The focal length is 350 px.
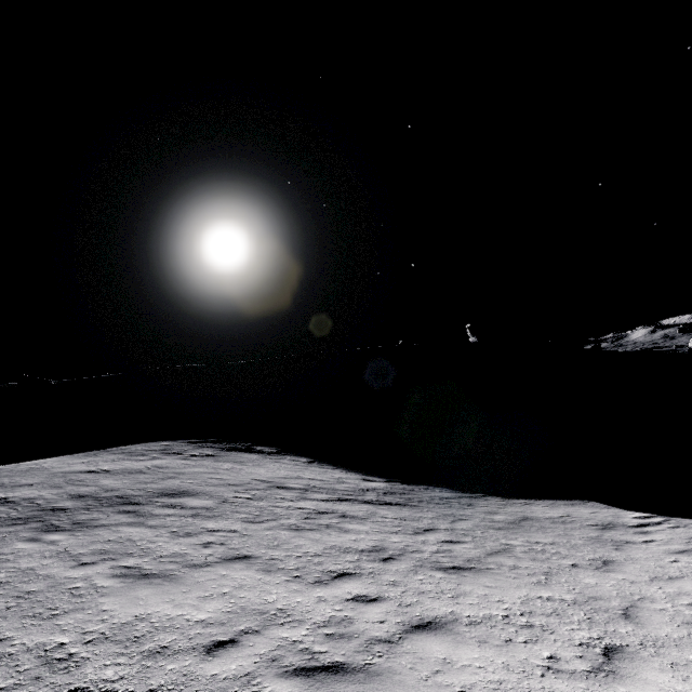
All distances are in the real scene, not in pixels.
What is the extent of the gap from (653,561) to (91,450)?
4531cm

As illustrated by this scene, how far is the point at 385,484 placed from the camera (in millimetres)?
16500

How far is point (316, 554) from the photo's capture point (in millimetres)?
7684

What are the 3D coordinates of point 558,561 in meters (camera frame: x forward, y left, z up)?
(7.70, -4.73, -4.80)

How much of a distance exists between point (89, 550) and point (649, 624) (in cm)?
1009

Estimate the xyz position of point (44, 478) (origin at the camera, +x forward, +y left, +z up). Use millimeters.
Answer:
(14406, 12538, -5515)

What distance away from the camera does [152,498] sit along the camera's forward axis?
11812mm

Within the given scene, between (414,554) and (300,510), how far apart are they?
466 cm

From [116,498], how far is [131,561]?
19.7 feet

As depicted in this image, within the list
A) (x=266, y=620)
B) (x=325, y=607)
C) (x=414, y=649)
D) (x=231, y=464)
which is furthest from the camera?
(x=231, y=464)

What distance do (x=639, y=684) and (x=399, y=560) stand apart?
4.40 metres

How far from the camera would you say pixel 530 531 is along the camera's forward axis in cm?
1016

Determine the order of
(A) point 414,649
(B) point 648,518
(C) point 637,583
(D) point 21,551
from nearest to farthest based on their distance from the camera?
1. (A) point 414,649
2. (C) point 637,583
3. (D) point 21,551
4. (B) point 648,518

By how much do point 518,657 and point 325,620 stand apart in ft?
8.26

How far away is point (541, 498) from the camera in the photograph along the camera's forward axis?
14438 mm

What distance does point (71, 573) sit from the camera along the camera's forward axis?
242 inches

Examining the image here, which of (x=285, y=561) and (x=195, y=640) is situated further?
(x=285, y=561)

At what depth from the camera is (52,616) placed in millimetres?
4793

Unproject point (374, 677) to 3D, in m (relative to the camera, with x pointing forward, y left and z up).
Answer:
(3.79, -0.31, -3.63)

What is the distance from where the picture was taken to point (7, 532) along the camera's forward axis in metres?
8.20

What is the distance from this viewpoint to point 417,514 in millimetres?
11758

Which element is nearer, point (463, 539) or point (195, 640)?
point (195, 640)

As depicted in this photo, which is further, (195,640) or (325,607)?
(325,607)
